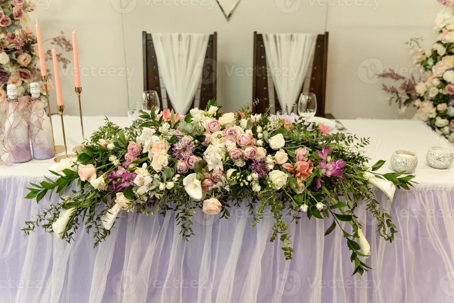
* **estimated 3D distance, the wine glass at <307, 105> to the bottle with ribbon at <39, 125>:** 117 cm.
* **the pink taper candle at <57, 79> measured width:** 2 cm.
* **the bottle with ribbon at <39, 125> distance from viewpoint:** 223 cm.
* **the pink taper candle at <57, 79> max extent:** 22 cm.
